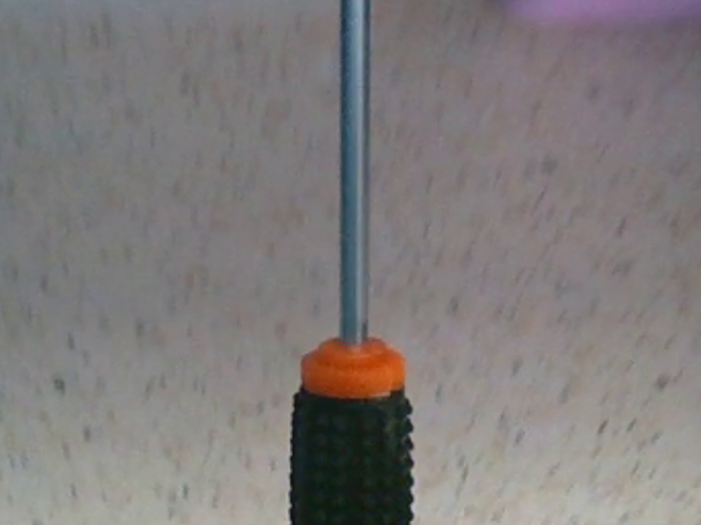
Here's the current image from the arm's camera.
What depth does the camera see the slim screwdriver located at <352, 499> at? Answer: Roughly 8.0cm from the viewpoint.
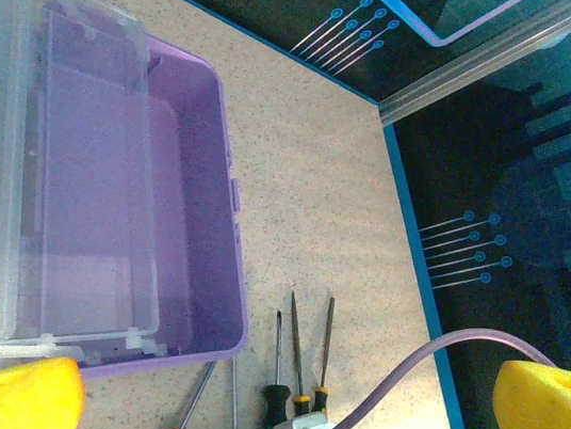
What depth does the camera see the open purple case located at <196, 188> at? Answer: Roughly 39.6cm from the viewpoint.
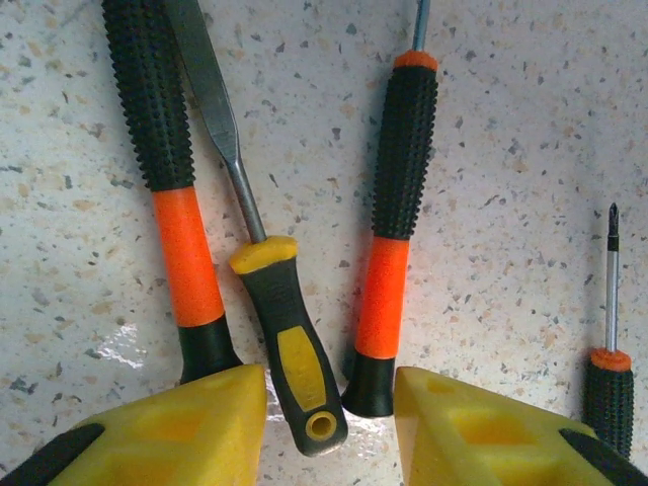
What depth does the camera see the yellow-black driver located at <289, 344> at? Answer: Roughly 9.7cm from the viewpoint.
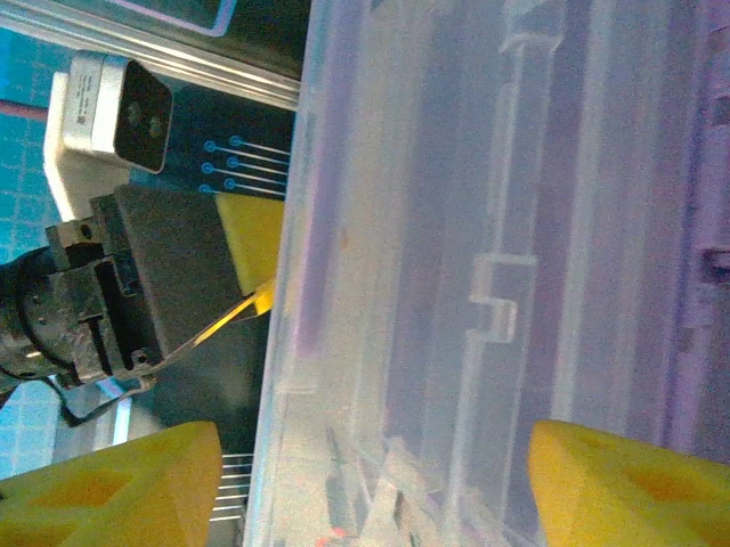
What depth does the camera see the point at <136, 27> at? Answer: Roughly 65.3cm from the viewpoint.
